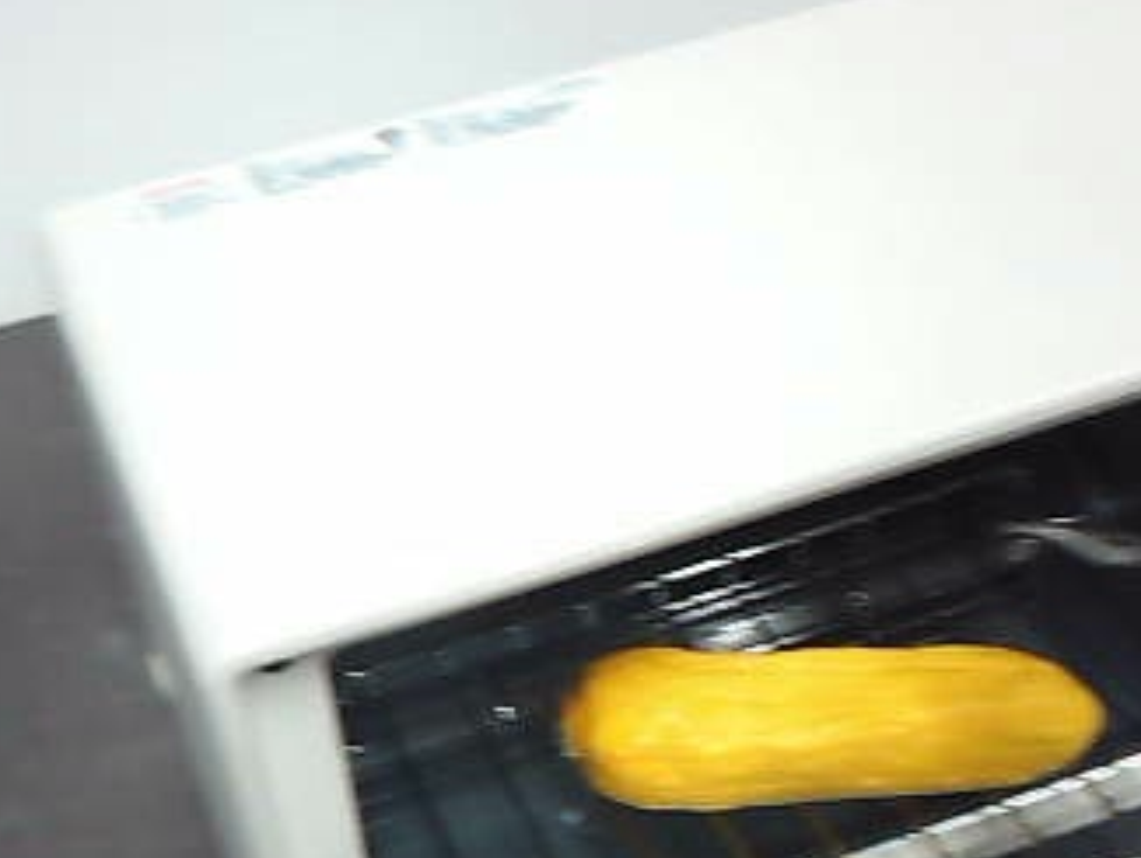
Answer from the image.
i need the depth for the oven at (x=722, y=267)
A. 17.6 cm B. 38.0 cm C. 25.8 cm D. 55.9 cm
B
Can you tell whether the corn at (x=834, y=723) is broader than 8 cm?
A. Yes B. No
B
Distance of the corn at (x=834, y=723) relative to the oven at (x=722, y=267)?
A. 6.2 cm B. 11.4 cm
B
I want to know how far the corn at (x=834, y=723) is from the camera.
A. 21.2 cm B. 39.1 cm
B
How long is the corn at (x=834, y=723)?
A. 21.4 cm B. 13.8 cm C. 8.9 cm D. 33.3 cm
B
